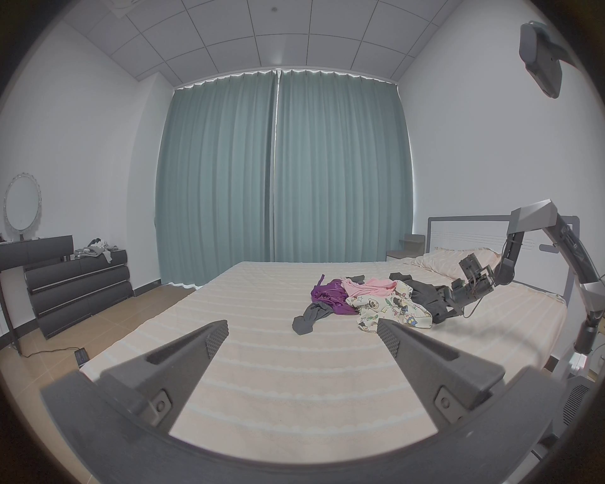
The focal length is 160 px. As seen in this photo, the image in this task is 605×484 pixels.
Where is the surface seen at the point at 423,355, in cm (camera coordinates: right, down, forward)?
(5.5, 5.1, 5.3)

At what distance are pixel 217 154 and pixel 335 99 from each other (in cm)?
161.0

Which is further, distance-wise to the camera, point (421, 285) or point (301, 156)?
point (301, 156)

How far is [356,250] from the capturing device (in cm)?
182.3

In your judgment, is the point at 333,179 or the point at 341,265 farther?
the point at 333,179

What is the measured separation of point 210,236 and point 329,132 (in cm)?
185.3

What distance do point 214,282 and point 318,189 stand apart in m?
1.368

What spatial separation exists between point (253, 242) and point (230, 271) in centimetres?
65.1

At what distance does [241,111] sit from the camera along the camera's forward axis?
159.1cm

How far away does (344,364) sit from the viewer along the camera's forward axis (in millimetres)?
342

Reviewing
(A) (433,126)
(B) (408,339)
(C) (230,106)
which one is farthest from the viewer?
(C) (230,106)

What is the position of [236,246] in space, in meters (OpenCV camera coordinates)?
(-0.753, 0.051, 1.792)

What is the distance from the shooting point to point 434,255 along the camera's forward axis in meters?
1.183

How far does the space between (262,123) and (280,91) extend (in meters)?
0.530

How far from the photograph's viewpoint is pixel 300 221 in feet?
5.801

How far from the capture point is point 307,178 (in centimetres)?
172.0

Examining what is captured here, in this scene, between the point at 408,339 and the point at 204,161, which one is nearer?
the point at 408,339

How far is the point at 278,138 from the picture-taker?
1647 millimetres

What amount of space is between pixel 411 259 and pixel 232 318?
1.567 metres

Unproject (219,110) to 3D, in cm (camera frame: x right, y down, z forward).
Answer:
(-103.7, -165.8, 157.6)

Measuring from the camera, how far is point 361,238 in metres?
1.807

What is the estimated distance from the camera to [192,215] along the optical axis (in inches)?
68.06

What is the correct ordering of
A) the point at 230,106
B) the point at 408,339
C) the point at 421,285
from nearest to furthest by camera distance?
1. the point at 408,339
2. the point at 421,285
3. the point at 230,106
